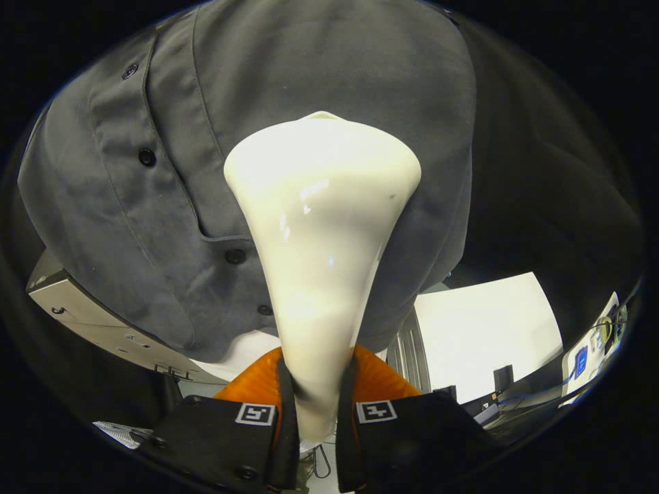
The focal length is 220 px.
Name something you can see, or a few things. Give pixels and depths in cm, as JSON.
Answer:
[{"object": "white table", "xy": [482, 329], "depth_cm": 49.3}, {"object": "cream garment steamer", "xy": [318, 226], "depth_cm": 10.0}, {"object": "grey button-front shirt", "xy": [174, 171], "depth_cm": 11.2}]

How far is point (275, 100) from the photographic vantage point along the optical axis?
0.098 meters

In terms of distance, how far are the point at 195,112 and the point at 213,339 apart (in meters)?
0.271

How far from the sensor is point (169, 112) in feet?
0.276

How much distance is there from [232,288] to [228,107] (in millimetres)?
168

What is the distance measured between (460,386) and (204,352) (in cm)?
58.9

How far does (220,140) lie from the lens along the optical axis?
10.9cm

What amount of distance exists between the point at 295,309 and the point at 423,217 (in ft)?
0.400

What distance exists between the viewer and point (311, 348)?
0.097m

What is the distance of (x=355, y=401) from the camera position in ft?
0.228

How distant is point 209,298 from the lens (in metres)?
0.183

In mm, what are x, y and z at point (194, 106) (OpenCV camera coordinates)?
(-81, -101, 88)

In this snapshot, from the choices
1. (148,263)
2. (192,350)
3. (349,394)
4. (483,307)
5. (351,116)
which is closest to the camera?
(349,394)

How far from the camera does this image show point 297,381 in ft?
0.311

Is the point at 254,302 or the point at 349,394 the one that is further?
the point at 254,302

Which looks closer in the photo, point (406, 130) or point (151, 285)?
point (406, 130)

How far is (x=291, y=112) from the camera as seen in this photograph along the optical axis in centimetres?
10.4

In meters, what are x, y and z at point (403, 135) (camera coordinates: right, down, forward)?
(0.049, -0.083, 0.120)
